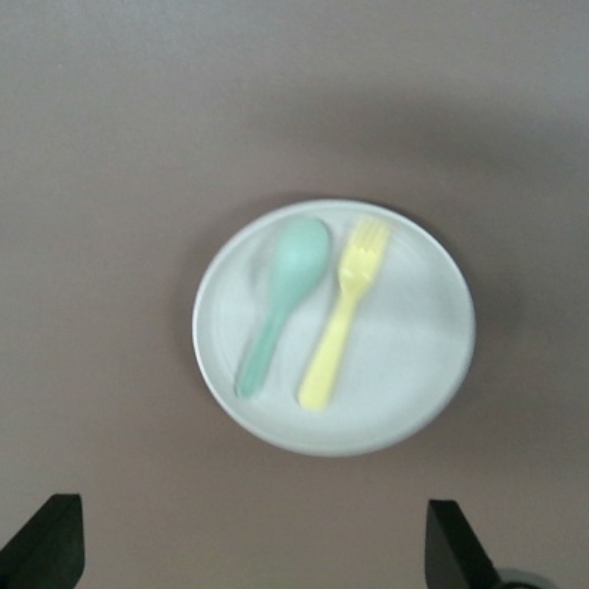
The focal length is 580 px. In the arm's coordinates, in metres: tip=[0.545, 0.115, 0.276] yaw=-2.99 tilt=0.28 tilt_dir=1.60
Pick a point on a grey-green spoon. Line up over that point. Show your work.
Grey-green spoon: at (302, 250)
Going straight down, the gripper lands at: (288, 269)
Gap right in the image: about 0.010 m
Gap up in the image: about 0.014 m
Image right, in the arm's axes = (cos(yaw), sin(yaw)) = (cos(-2.99), sin(-2.99)) = (-0.989, -0.151)
Image up, in the arm's axes = (-sin(yaw), cos(yaw)) = (0.151, -0.989)
Move = gap right * image right + gap up * image up = 0.010 * (-0.989, -0.151) + 0.014 * (0.151, -0.989) = (-0.008, -0.015) m
Goal = tip + move = (0.545, 0.115) + (-0.008, -0.015) = (0.537, 0.100) m
Length of the move = sqrt((-0.008)^2 + (-0.015)^2) = 0.017 m
Lined up before moving (within 0.02 m)? 0.017 < 0.02, so yes
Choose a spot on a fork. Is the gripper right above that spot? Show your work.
Fork: at (362, 257)
Going straight down, the gripper lands at: (288, 269)
Gap right in the image: about 0.053 m
Gap up in the image: about 0.003 m
Image right, in the arm's axes = (cos(yaw), sin(yaw)) = (cos(-2.99), sin(-2.99)) = (-0.989, -0.151)
Image up, in the arm's axes = (-sin(yaw), cos(yaw)) = (0.151, -0.989)
Move = gap right * image right + gap up * image up = 0.053 * (-0.989, -0.151) + 0.003 * (0.151, -0.989) = (-0.052, -0.011) m
Goal = tip + move = (0.545, 0.115) + (-0.052, -0.011) = (0.493, 0.104) m
Length of the move = sqrt((-0.052)^2 + (-0.011)^2) = 0.053 m
Lined up (within 0.02 m)? 0.053 >= 0.02, so no
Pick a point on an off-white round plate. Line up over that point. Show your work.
Off-white round plate: at (404, 365)
Going straight down, the gripper lands at: (288, 269)
Gap right in the image: about 0.088 m
Gap up in the image: about -0.086 m
Image right, in the arm's axes = (cos(yaw), sin(yaw)) = (cos(-2.99), sin(-2.99)) = (-0.989, -0.151)
Image up, in the arm's axes = (-sin(yaw), cos(yaw)) = (0.151, -0.989)
Move = gap right * image right + gap up * image up = 0.088 * (-0.989, -0.151) + (-0.086) * (0.151, -0.989) = (-0.100, 0.072) m
Goal = tip + move = (0.545, 0.115) + (-0.100, 0.072) = (0.445, 0.187) m
Length of the move = sqrt((-0.100)^2 + 0.072^2) = 0.123 m
Lined up before moving (within 0.02 m)? 0.123 >= 0.02, so no
